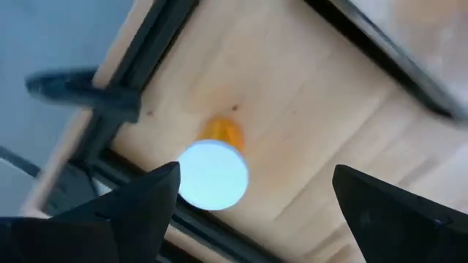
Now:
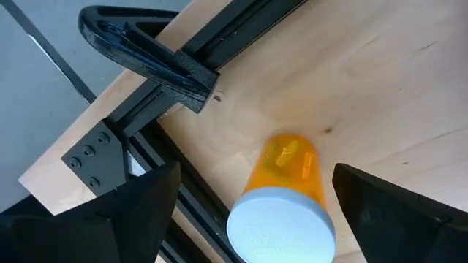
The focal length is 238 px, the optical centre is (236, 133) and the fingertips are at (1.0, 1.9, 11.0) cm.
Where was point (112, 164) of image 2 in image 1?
[83, 194]
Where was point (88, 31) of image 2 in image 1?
[35, 89]
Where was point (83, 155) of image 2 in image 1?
[56, 196]
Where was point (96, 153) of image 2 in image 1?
[67, 190]
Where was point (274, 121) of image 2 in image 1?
[198, 115]
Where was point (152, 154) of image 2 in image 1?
[116, 174]
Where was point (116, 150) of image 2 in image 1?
[84, 181]
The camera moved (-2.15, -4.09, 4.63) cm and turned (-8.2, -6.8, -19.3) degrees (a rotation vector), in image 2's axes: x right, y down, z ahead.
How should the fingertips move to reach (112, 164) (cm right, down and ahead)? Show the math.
In image 1: (83, 194)
Lens distortion: small
Without the rotation = (83, 194) rotated by (8.2, 6.8, 19.3) degrees = (116, 112)
Shift in y = 112 - 164 = -52 px
Pixels from centre = 112 - 133 = -21 px
Depth = (focal length * move down - pixels from centre * move ahead) / shift = (238 * (-4.09) - (-21) * 4.63) / (-52) = (-973.42 - (-97.23)) / (-52) = -876.19 / (-52) = 16.8 cm
Right of the camera = (x - centre x) * depth / focal length = (112 - 236) * 16.8 / 238 = -8.8 cm
Down from the camera = (y - centre y) * depth / focal length = (164 - 133) * 16.8 / 238 = 2.2 cm
From the fingertips = (right, down, depth) - fingertips = (-8.8, 2.2, 16.8) - (1.0, 1.9, 11.0) = (-9.8, 0.3, 5.8) cm
Between the fingers? no
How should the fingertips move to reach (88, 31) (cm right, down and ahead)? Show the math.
In image 1: (35, 89)
Lens distortion: small
Without the rotation = (35, 89) rotated by (8.2, 6.8, 19.3) degrees = (99, 0)
Shift in y = 0 - 31 = -31 px
Pixels from centre = 0 - 133 = -133 px
Depth = (focal length * move down - pixels from centre * move ahead) / shift = (238 * (-4.09) - (-133) * 4.63) / (-31) = (-973.42 - (-615.79)) / (-31) = -357.63 / (-31) = 11.5 cm
Right of the camera ~ -7.3 cm
Down from the camera ~ -5.0 cm
From the fingertips = (right, down, depth) - fingertips = (-7.3, -5.0, 11.5) - (1.0, 1.9, 11.0) = (-8.3, -6.9, 0.5) cm
Between the fingers? no
